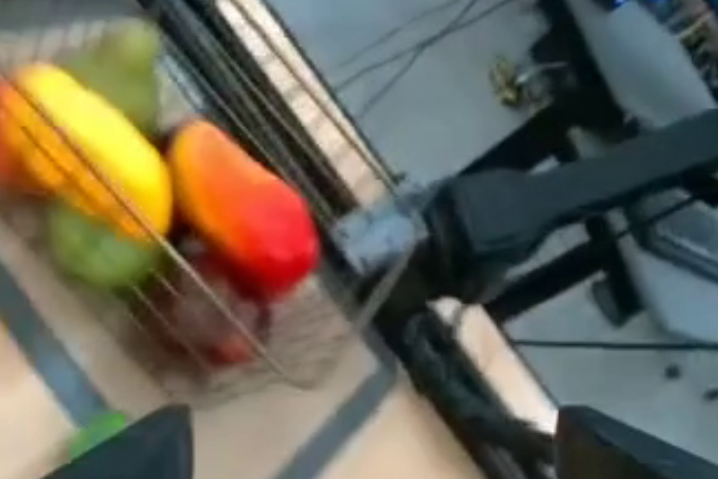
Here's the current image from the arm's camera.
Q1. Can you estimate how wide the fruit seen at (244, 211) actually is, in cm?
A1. 6.0cm

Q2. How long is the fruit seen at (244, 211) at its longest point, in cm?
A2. 11.9cm

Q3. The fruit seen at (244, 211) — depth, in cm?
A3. 43.9cm

